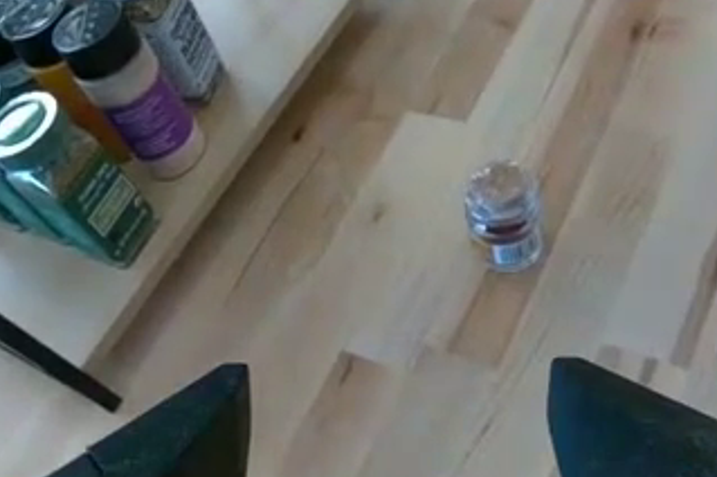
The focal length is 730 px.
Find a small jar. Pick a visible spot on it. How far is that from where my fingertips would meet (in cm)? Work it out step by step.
Where the fingertips would meet: at (392, 396), depth ≈ 11.0 cm
Small jar: at (502, 196), depth ≈ 37.7 cm
Ahead = object depth - fingertip depth = 37.7 - 11.0 = 26.7 cm
Right of the fingertips ≈ 8.2 cm
Down from the fingertips ≈ -5.6 cm
Straight-line distance = √(ahead² + right² + down²) = √(26.7² + 8.2² + (-5.6)²) = 28.5 cm
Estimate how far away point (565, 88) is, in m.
0.480
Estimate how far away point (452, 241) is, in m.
0.441
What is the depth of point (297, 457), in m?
0.396
